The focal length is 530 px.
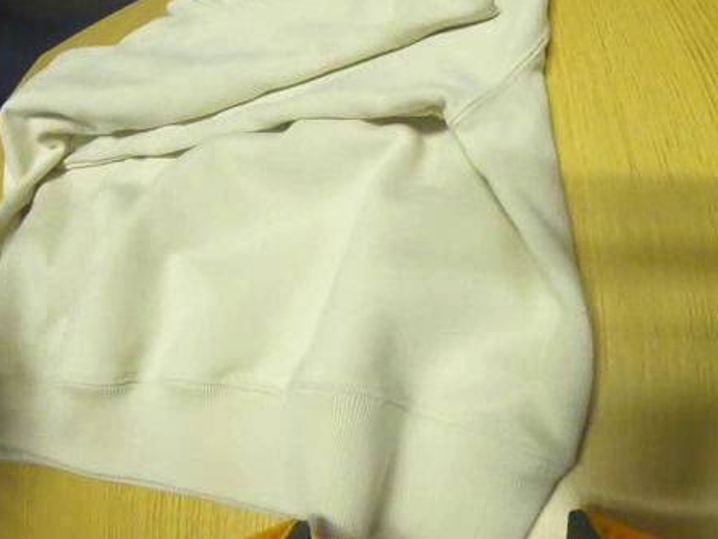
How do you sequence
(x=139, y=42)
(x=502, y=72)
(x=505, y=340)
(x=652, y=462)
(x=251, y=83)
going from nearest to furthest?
(x=652, y=462), (x=505, y=340), (x=502, y=72), (x=251, y=83), (x=139, y=42)

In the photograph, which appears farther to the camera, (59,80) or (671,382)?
(59,80)

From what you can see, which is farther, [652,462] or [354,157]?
[354,157]

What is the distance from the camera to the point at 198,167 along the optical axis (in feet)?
0.87

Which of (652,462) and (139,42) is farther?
(139,42)

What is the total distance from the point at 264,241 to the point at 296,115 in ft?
0.25

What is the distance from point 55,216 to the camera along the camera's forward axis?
0.34 meters

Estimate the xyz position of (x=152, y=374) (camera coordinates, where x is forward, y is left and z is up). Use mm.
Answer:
(232, 101, -55)

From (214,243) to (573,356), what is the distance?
0.17 metres

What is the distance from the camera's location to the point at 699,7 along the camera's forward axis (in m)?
0.22

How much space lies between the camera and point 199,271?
24.1cm

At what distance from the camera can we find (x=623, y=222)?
0.589 ft

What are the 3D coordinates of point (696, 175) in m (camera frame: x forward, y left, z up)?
(0.175, -0.134, 0.046)

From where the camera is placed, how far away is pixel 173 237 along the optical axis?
0.827ft

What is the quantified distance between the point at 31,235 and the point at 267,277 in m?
0.23

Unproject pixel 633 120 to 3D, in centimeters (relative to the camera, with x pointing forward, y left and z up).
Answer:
(19.9, -11.8, 7.8)

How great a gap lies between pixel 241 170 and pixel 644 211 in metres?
0.19

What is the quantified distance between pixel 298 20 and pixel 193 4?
0.667 feet

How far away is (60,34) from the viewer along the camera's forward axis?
0.66 m

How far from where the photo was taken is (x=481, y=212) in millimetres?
194

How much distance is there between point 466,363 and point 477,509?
0.06 meters

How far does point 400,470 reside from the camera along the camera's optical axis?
0.17m

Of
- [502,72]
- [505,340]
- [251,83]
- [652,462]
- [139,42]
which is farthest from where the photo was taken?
[139,42]
